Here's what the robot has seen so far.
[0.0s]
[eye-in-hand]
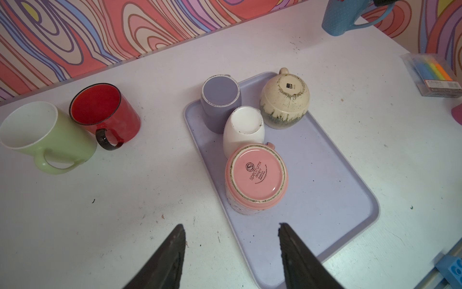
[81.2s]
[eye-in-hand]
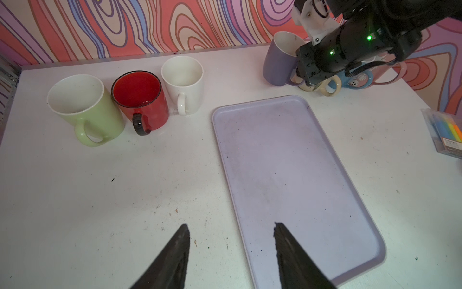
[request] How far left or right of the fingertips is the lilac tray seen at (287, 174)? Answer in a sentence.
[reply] For the fingers to line up with the lilac tray seen at (287, 174), the hand should shift 12.6 cm right.
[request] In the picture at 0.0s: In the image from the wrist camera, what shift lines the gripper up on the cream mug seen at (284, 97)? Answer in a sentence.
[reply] To point right at the cream mug seen at (284, 97), I need to shift 10.1 cm right and 2.1 cm up.
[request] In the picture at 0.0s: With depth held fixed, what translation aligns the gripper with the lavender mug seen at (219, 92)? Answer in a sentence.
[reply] To point right at the lavender mug seen at (219, 92), I need to shift 2.0 cm left and 2.9 cm up.
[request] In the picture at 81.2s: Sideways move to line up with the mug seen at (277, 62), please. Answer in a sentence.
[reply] For the fingers to line up with the mug seen at (277, 62), the hand should shift 10.7 cm right.
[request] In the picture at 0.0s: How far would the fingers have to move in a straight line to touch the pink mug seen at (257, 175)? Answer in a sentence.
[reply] Distance from the claw tips to the pink mug seen at (257, 175) is estimated at 12.8 cm.
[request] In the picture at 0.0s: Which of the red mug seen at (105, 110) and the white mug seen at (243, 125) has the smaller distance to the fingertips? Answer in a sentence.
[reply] Comparing the red mug seen at (105, 110) with the white mug seen at (243, 125), the fingertips are nearer to the white mug.
